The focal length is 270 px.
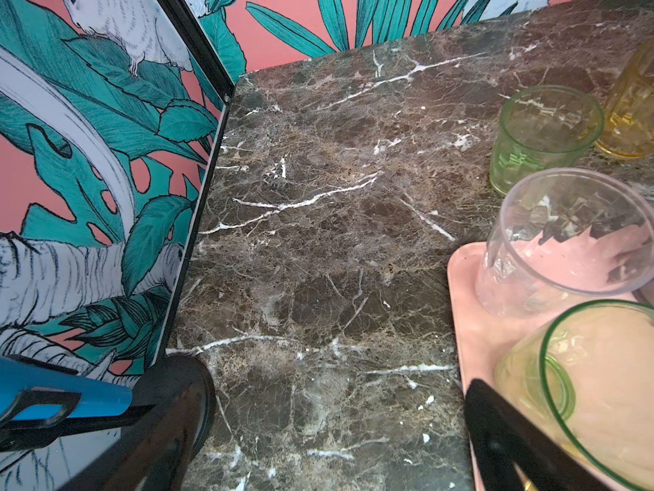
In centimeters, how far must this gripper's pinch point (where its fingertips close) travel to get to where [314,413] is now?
23.4

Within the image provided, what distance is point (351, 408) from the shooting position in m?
0.291

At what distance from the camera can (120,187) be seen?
1.235ft

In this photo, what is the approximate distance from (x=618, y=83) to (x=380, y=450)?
426mm

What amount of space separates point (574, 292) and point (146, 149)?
0.518 m

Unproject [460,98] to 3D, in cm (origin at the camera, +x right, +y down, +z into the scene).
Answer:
(20.1, -20.8, 40.8)

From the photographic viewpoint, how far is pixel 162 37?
46.1cm

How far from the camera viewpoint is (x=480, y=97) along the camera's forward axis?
1.312 feet

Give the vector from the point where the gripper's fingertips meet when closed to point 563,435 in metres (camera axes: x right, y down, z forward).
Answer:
(0.117, 0.040, 0.042)

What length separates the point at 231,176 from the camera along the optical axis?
1.519 ft

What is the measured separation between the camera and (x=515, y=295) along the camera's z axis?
207mm

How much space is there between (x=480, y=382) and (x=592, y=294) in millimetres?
117

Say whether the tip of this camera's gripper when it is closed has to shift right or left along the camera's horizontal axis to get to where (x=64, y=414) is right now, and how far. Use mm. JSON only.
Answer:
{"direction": "left", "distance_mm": 183}

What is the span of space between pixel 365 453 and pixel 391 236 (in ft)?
0.719

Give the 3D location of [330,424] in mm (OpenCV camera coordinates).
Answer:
(4, 172, 290)

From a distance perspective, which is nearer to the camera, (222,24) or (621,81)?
(621,81)

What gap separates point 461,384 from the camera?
274 millimetres

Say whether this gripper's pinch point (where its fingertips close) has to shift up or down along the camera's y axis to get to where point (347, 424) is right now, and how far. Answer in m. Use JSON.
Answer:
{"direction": "down", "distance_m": 0.122}

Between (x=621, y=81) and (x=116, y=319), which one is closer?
(x=621, y=81)

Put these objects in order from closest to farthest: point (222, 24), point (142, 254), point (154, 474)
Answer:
point (154, 474)
point (142, 254)
point (222, 24)

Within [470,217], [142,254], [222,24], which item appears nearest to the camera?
[470,217]

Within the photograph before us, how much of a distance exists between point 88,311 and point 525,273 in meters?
0.443

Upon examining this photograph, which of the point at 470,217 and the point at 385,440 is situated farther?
the point at 470,217

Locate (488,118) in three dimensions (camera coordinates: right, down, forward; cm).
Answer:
(22.8, -16.9, 38.3)

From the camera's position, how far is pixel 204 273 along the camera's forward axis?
0.402m

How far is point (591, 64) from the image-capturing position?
37.4 centimetres

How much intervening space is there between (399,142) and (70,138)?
41.5cm
